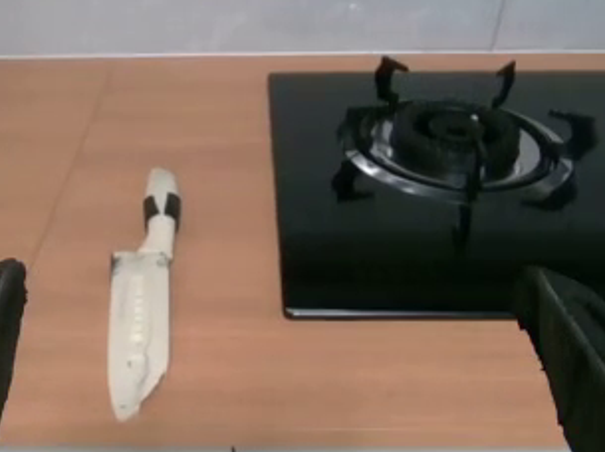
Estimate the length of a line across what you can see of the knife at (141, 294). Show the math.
Real size ≈ 4.0 cm
Edges: (109, 292), (169, 296)
Apparent size = √((169 − 109)² + (296 − 292)²) = 60 px
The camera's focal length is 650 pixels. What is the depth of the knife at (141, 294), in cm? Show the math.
Distance from the camera = focal length × real size / apparent size = 650 × 4.0 / 60 = 43.3 cm
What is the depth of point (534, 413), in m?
0.377
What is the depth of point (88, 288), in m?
0.455
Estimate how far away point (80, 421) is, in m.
0.382
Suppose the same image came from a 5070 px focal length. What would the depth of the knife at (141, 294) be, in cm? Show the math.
Distance from the camera = focal length × real size / apparent size = 5070 × 4.0 / 60 = 338.0 cm
